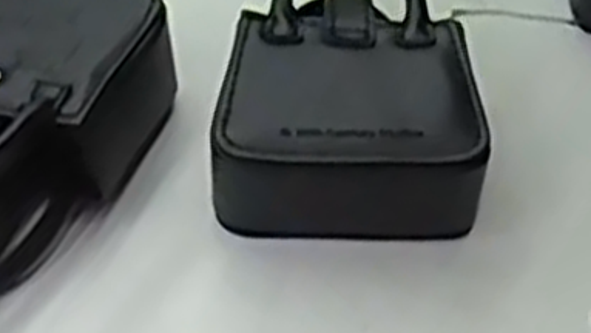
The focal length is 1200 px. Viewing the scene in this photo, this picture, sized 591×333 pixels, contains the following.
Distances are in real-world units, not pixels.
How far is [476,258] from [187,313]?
0.276 ft

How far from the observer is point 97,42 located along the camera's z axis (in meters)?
0.341

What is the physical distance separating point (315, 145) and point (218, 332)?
5.8 centimetres

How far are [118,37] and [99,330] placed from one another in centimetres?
8.3

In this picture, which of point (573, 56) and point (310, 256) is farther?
point (573, 56)

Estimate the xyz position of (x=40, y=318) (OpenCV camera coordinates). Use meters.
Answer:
(-0.070, 0.042, 0.330)

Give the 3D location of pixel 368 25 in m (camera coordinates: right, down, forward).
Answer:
(0.022, -0.042, 0.358)

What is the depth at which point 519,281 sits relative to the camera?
0.339 m

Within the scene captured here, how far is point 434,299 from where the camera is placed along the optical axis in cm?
33.5

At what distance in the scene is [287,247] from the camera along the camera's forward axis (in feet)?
1.132

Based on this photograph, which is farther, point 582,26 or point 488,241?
point 582,26

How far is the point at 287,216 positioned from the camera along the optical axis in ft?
1.108

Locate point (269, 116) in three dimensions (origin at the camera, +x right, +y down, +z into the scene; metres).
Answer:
(-0.007, -0.014, 0.332)

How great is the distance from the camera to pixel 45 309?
0.332 meters

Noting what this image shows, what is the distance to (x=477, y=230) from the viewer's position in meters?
0.347

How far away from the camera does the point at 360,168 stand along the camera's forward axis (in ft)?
1.059

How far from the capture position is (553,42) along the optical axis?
405 millimetres

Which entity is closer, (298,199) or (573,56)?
(298,199)

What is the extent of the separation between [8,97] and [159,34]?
5.4cm

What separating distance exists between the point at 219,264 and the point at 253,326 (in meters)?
0.022
